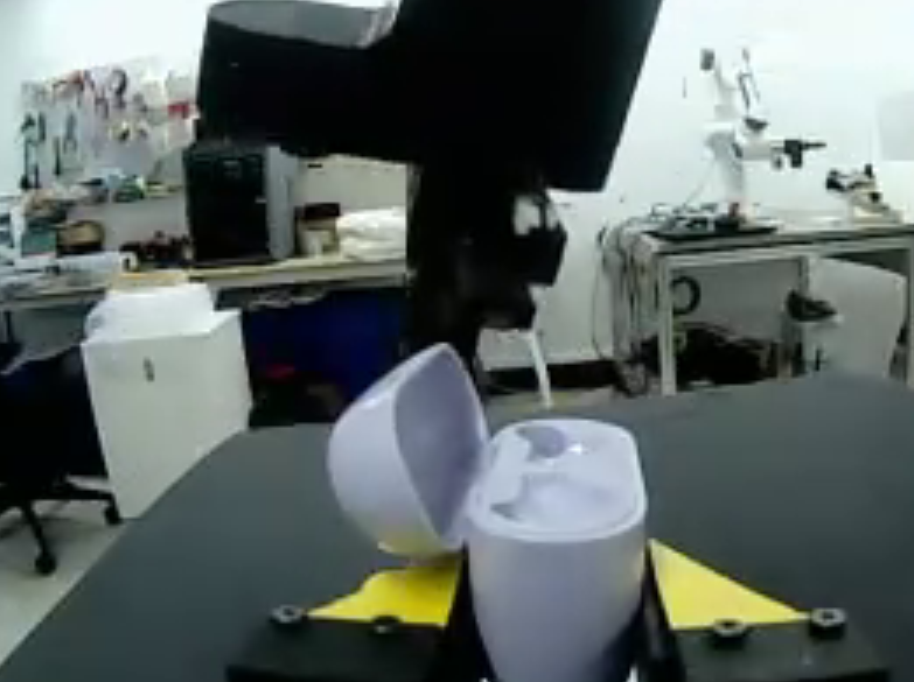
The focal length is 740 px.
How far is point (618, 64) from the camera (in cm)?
17.7
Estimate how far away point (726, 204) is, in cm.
272.8
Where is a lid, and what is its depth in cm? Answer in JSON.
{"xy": [414, 438], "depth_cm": 9.9}
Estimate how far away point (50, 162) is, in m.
2.934
